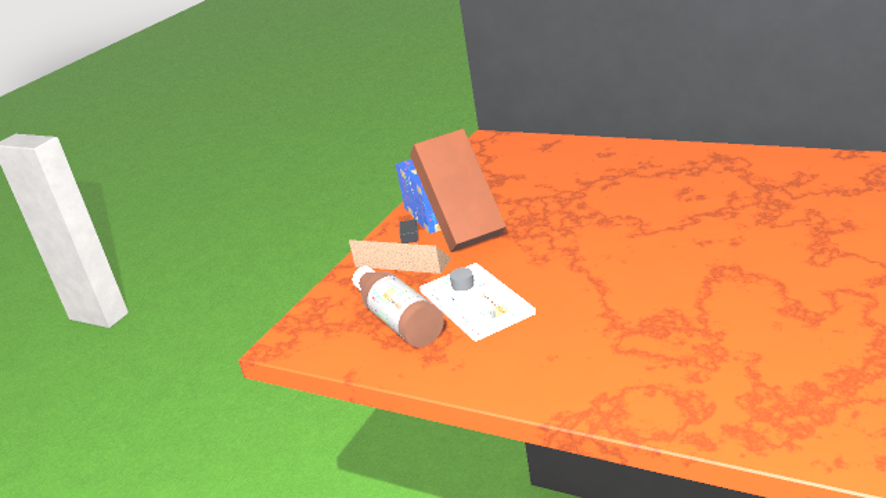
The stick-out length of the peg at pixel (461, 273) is 16 mm.
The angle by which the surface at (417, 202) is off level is 89°.
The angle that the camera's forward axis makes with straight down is 60°.
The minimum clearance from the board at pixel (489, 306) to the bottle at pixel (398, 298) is 22 mm.
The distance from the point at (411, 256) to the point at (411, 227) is 93 mm.
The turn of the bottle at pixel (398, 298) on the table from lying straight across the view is 57°.
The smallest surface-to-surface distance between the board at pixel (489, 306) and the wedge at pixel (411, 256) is 21 mm.
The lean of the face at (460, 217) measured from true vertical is 43°.
